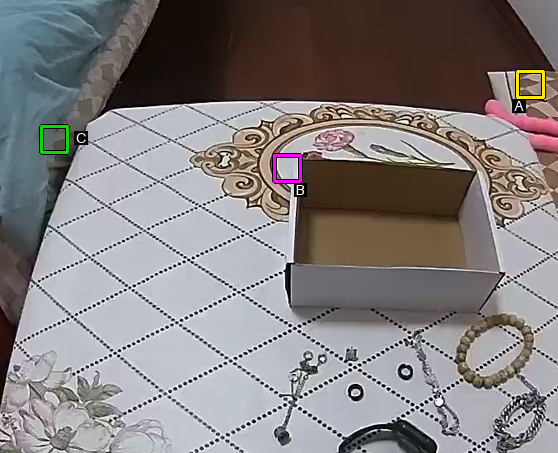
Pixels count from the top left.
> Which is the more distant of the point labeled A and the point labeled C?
My answer is the point labeled A.
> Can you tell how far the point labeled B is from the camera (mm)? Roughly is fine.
I'd say 554mm.
